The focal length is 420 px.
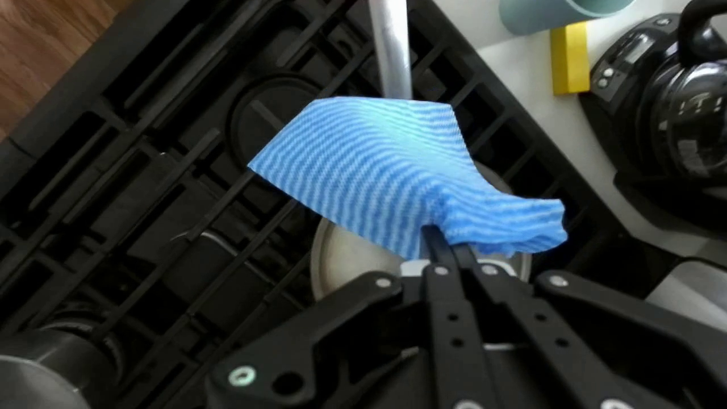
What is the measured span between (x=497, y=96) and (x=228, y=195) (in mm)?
296

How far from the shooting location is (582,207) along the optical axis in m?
0.476

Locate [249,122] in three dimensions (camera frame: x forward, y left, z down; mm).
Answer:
(440, 124, -90)

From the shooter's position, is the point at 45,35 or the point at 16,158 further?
the point at 45,35

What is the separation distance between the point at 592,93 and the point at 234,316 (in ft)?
1.538

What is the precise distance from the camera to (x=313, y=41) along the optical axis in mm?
443

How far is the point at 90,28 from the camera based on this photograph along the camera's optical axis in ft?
3.875

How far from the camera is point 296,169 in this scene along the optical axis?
20.2 centimetres

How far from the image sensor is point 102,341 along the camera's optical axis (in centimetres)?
41.8

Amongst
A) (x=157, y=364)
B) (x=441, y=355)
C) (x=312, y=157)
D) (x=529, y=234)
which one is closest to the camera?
(x=441, y=355)

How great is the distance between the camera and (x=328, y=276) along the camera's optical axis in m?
0.346

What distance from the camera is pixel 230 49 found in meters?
0.413

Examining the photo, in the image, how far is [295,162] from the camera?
20.3 centimetres

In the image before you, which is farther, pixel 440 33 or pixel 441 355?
pixel 440 33

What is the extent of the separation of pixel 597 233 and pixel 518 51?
0.229 meters

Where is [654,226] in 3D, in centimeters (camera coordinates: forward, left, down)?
(51.6, -35.5, 2.4)

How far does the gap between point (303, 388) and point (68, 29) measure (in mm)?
1467

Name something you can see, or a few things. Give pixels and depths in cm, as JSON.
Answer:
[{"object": "wood-toned floor", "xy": [50, 62], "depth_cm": 118.2}]
